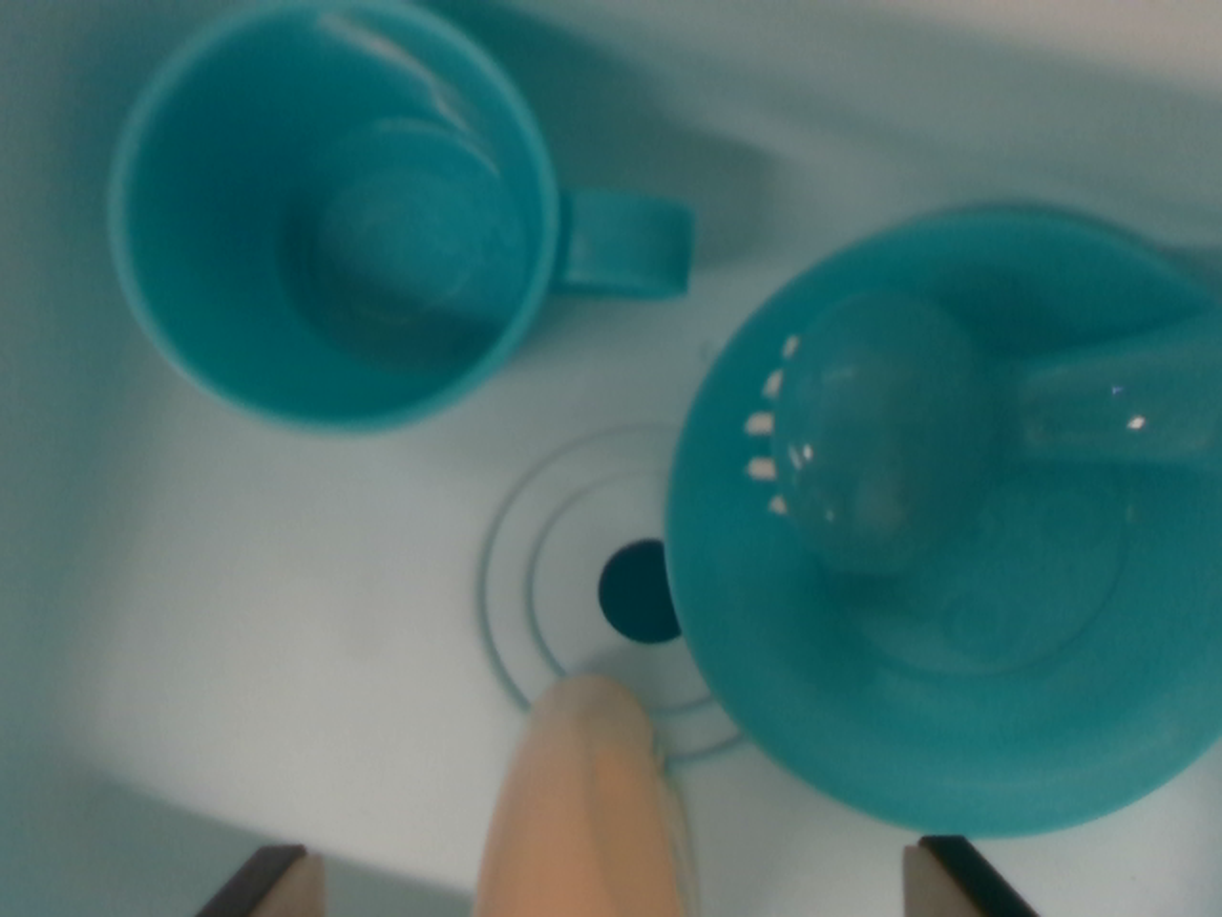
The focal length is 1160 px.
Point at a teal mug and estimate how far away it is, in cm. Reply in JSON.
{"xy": [335, 211], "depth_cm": 19.2}
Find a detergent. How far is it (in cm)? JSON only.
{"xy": [583, 803], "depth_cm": 15.5}
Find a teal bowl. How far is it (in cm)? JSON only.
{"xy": [955, 726], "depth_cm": 18.8}
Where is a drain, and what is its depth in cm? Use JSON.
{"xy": [640, 589], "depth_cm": 20.2}
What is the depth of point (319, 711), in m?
0.202
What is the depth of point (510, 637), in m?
0.202
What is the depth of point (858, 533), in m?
0.167
